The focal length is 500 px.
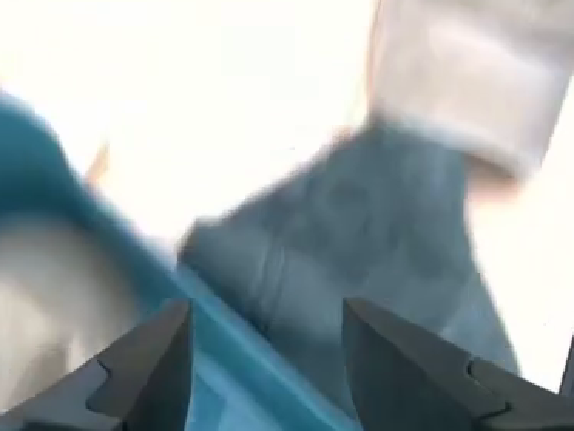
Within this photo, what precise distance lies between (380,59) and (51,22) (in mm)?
221

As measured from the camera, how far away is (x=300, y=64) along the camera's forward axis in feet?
1.131

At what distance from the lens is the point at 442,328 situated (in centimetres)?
30.5

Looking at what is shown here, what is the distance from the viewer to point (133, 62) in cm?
31.1

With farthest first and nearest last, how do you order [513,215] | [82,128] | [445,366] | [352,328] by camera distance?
[513,215] → [82,128] → [352,328] → [445,366]

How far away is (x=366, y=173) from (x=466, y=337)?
0.115 meters

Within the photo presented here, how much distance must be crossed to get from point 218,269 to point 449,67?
227mm

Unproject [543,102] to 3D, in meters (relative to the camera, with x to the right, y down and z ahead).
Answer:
(0.186, -0.082, 0.392)

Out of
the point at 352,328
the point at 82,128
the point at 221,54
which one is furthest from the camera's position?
the point at 221,54

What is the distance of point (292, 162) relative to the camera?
0.327 meters

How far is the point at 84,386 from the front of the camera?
2.48 inches

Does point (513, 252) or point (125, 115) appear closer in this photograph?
point (125, 115)

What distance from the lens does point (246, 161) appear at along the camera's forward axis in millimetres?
318

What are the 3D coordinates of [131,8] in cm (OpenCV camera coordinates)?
(-10.1, -13.5, 31.9)

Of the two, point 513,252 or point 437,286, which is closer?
point 437,286

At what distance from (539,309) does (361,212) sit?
0.146 m

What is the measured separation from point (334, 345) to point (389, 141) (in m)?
0.133

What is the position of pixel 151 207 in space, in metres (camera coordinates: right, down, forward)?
(-0.082, -0.005, 0.295)

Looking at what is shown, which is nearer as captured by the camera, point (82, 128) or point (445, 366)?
point (445, 366)

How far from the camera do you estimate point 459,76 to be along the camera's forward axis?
14.88 inches

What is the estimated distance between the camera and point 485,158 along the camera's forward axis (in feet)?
1.213

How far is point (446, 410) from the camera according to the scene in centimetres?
6.7

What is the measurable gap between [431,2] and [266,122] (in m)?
0.163
